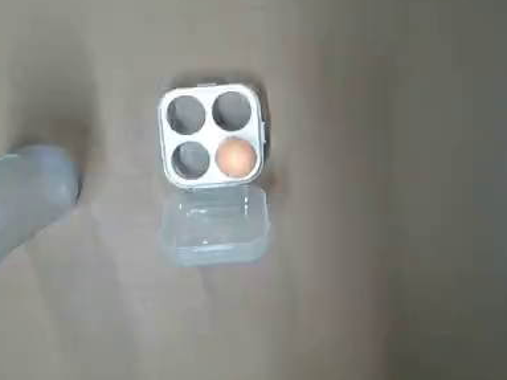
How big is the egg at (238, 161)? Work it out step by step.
Actual size ~ 3.8 cm
Endpoints: (223, 143), (248, 173)
Apparent size = sqrt((248 - 223)**2 + (173 - 143)**2) = 39 px
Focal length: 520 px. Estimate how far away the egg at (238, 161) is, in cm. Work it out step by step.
Distance = focal length * actual size / apparent size = 520 * 3.8 / 39 = 50.7 cm
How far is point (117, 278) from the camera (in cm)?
60.1
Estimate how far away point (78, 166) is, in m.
0.569
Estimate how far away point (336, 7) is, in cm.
51.7
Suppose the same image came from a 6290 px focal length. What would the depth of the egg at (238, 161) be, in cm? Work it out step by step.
Distance = focal length * actual size / apparent size = 6290 * 3.8 / 39 = 612.9 cm
